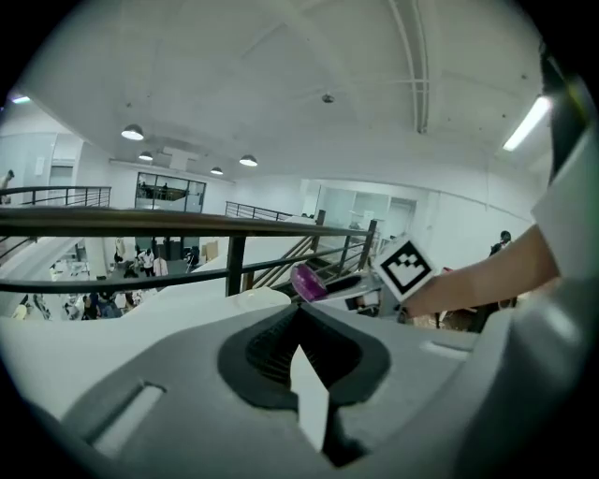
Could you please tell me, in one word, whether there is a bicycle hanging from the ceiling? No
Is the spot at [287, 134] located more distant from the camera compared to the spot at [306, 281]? yes
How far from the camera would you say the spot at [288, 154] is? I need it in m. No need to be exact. around 4.3 metres
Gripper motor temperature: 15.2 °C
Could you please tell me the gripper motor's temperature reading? The gripper motor temperature reads 15.2 °C.
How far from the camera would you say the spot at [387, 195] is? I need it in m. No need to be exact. around 4.7 metres
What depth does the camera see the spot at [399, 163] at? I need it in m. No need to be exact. around 2.8 metres
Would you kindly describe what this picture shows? A fisheye view from a gripper shows its dark jaws in front of a purple object, with a person's arm on the right and a large white indoor space with railings and people in the background.
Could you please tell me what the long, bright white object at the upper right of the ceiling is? It is a ceiling light.
